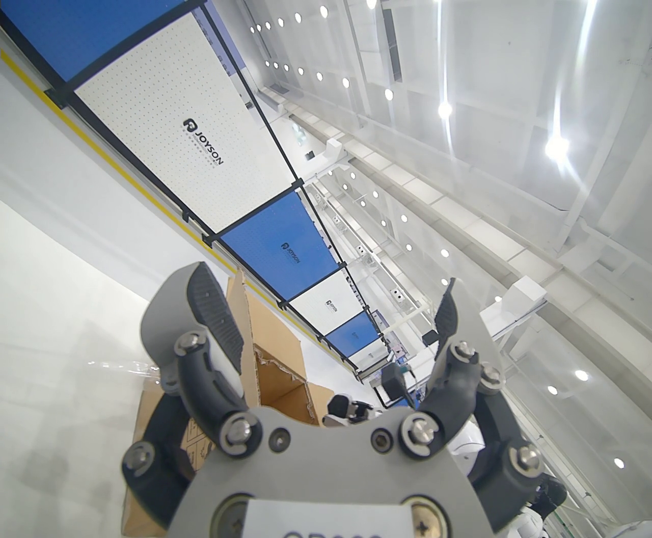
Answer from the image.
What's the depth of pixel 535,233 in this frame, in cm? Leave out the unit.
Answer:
787.6
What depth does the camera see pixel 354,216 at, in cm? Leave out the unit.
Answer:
1192.6
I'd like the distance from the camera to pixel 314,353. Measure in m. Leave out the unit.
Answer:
3.939
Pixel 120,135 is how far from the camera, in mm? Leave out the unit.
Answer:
1688
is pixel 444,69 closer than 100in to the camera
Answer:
No
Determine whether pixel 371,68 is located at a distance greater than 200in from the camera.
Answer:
Yes
